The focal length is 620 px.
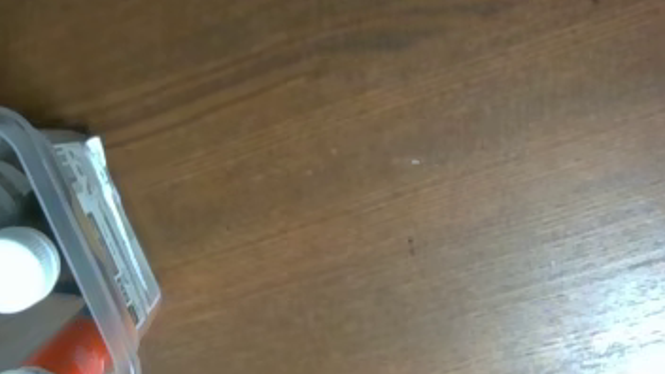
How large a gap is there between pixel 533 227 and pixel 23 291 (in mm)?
250

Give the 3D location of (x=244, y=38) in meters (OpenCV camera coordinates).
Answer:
(-0.046, -0.076, 0.317)

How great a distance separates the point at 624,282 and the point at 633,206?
0.04m

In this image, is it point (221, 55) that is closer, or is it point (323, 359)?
point (221, 55)

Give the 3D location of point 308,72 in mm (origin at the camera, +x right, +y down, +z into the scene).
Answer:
(-13, -59, 321)

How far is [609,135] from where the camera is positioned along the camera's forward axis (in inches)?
12.95

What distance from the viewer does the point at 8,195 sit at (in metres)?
0.27

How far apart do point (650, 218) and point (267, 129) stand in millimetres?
207

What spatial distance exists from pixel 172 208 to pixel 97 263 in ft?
0.27

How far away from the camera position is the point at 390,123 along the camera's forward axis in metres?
0.33

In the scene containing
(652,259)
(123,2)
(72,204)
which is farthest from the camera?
(652,259)

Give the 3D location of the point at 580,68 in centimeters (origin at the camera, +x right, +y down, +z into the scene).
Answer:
(12.5, -5.9, 32.4)

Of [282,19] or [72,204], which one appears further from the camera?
[282,19]

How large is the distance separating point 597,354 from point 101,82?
12.08 inches

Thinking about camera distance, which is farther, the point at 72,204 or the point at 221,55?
the point at 221,55

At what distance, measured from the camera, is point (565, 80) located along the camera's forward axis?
1.065 feet

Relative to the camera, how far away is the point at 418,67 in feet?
1.06

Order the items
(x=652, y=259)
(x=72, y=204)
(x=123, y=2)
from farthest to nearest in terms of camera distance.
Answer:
(x=652, y=259), (x=123, y=2), (x=72, y=204)

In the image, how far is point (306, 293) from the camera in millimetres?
336

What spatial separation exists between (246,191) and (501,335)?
160 mm

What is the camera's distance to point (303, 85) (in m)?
0.32

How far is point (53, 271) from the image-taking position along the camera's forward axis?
0.749 feet

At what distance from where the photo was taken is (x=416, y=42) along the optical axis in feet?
1.05
